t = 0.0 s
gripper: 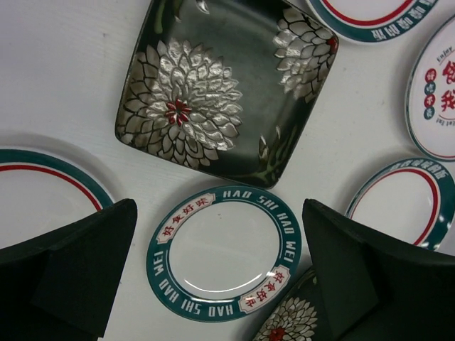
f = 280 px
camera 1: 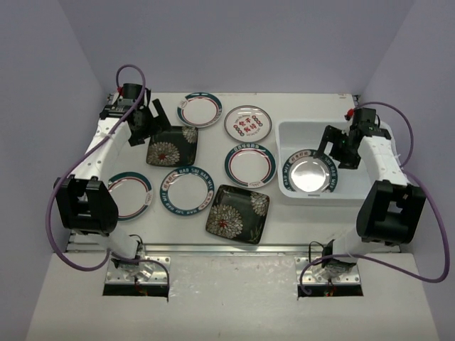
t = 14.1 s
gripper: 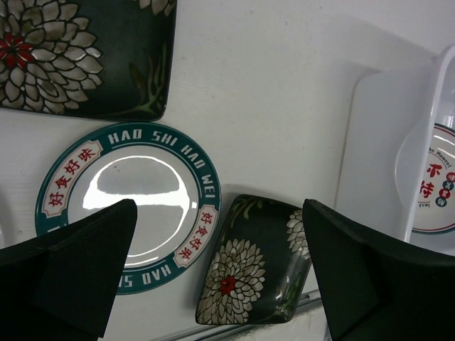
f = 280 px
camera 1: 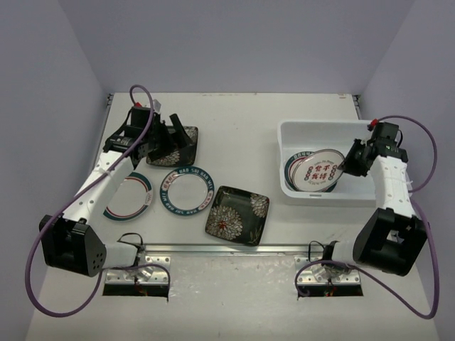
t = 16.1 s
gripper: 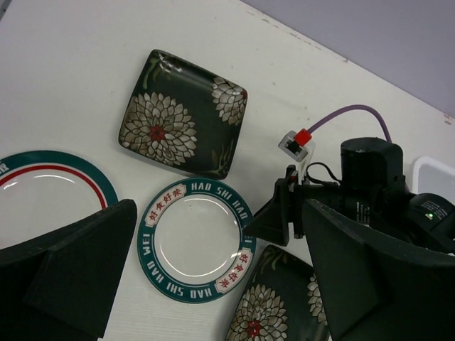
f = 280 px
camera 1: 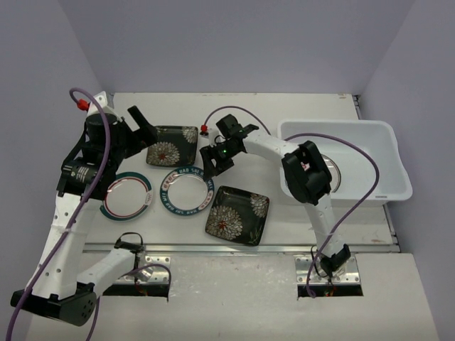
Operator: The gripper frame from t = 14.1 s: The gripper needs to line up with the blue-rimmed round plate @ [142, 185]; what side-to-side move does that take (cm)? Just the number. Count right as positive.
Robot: -9.4
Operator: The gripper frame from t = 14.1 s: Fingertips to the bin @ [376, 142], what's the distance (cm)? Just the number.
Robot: 36.0
